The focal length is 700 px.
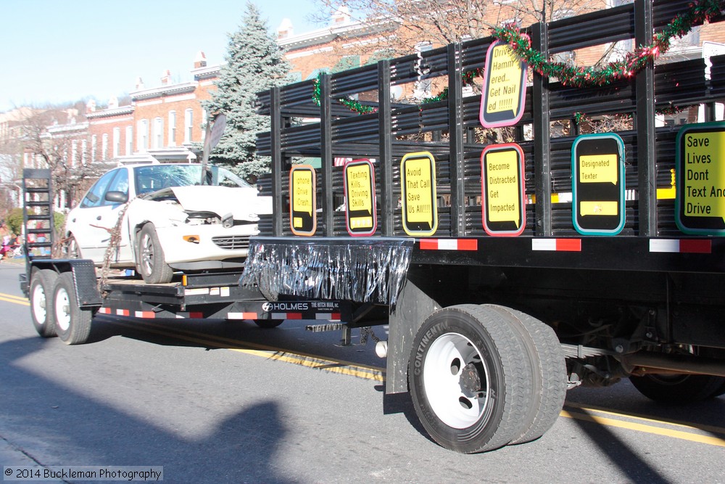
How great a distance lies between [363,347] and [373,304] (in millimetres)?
3295

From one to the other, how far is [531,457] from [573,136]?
6.73ft

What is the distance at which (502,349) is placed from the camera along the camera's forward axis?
4219mm

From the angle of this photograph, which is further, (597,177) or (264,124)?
(264,124)

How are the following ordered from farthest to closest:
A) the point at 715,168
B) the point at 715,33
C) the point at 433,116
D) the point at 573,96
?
the point at 715,33 > the point at 433,116 > the point at 573,96 > the point at 715,168

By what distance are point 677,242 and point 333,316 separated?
3.53 m

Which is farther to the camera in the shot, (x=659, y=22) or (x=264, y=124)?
(x=264, y=124)

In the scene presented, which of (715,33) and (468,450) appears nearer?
(468,450)

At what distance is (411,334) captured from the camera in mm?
5055

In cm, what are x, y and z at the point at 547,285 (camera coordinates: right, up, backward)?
(123, -29, -468)

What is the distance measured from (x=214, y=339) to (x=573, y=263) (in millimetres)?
6516

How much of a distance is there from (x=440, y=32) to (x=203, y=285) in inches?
347

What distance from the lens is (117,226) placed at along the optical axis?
8.57m

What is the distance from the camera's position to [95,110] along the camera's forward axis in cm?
4834

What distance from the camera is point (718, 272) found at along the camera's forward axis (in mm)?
3320

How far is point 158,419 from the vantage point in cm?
564

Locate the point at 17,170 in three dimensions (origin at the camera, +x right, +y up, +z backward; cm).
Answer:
(-2005, 417, -4078)

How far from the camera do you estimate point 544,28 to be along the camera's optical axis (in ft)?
13.5

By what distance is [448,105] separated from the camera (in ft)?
15.3

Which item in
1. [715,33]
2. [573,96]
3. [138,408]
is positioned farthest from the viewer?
[715,33]

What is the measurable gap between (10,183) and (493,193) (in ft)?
108

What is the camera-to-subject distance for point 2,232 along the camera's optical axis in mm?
37531

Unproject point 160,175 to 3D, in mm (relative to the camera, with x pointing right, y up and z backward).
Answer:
(-2622, 857, -9125)
